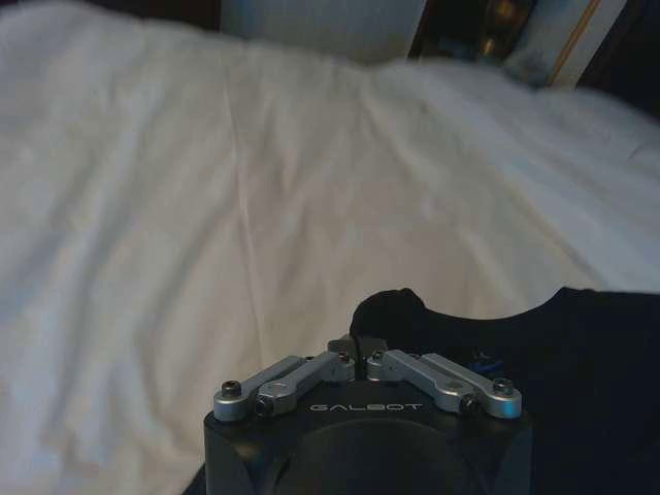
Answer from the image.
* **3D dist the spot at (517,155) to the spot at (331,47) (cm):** 270.7
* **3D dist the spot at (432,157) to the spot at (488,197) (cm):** 15.1
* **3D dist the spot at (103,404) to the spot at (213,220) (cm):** 27.6
